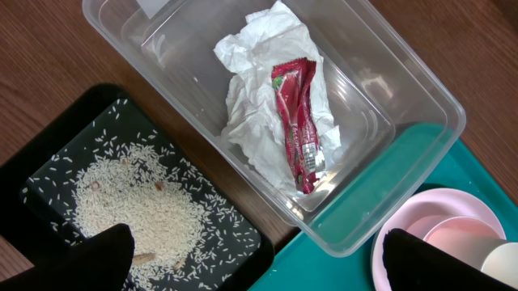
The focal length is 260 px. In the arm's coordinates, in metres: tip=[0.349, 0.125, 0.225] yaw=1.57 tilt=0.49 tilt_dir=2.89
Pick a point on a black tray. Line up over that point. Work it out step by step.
Black tray: pixel (65, 140)
Going straight down, the gripper lands at: (235, 176)
Gap right in the picture ≈ -0.194 m
Gap up in the picture ≈ 0.042 m
Picture right, in the arm's axes = (cos(yaw), sin(yaw)) = (cos(1.57), sin(1.57)) = (0.001, 1.000)
Picture up, in the arm's axes = (-sin(yaw), cos(yaw)) = (-1.000, 0.001)
Move = gap right × picture right + gap up × picture up = -0.194 × (0.001, 1.000) + 0.042 × (-1.000, 0.001) = (-0.042, -0.194) m
Target = tip + move = (0.349, 0.125) + (-0.042, -0.194) = (0.307, -0.069) m
Length of the move = √((-0.042)² + (-0.194)²) = 0.198 m
Lined up before the move (within 0.02 m)? 0.198 ≥ 0.02, so no
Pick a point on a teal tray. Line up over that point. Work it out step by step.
Teal tray: pixel (304, 270)
Going straight down, the gripper lands at: (235, 176)
Gap right in the picture ≈ 0.088 m
Gap up in the picture ≈ -0.120 m
Picture right, in the arm's axes = (cos(yaw), sin(yaw)) = (cos(1.57), sin(1.57)) = (0.001, 1.000)
Picture up, in the arm's axes = (-sin(yaw), cos(yaw)) = (-1.000, 0.001)
Move = gap right × picture right + gap up × picture up = 0.088 × (0.001, 1.000) + (-0.120) × (-1.000, 0.001) = (0.120, 0.088) m
Target = tip + move = (0.349, 0.125) + (0.120, 0.088) = (0.469, 0.213) m
Length of the move = √(0.120² + 0.088²) = 0.149 m
Lined up before the move (within 0.02 m)? 0.149 ≥ 0.02, so no
